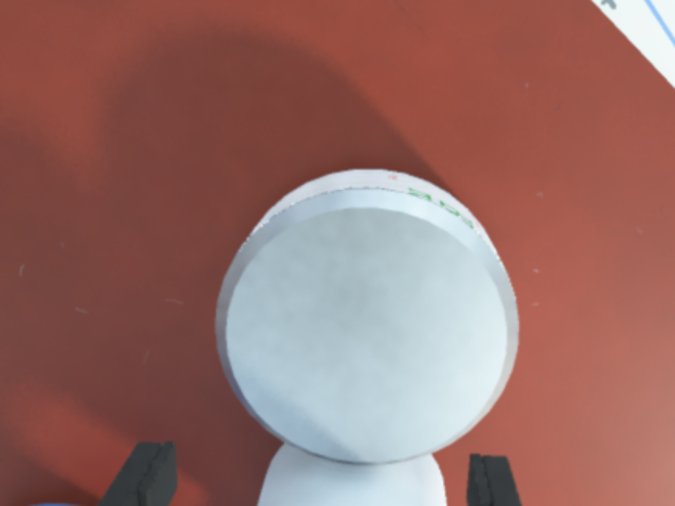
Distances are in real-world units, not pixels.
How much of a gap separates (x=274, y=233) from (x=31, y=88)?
9.0cm

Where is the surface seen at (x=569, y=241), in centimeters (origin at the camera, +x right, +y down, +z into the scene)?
(7.3, -0.4, 20.2)

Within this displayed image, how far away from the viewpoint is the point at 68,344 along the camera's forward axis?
22.7 cm

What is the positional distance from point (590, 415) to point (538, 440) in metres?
0.020

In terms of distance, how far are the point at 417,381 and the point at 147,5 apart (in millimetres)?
132

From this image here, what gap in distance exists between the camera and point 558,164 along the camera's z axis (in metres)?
0.195

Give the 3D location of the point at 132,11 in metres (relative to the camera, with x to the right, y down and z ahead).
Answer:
(-0.058, -0.069, 0.192)

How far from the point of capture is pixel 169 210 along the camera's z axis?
21.0 centimetres

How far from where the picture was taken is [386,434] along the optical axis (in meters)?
0.189

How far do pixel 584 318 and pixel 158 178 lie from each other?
0.143 meters

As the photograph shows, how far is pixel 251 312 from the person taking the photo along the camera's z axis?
0.180 m

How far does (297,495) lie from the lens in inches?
7.66

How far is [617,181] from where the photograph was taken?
0.195 metres

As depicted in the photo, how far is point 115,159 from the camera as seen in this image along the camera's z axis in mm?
206

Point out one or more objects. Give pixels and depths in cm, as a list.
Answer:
- can (368, 320): 17.8 cm
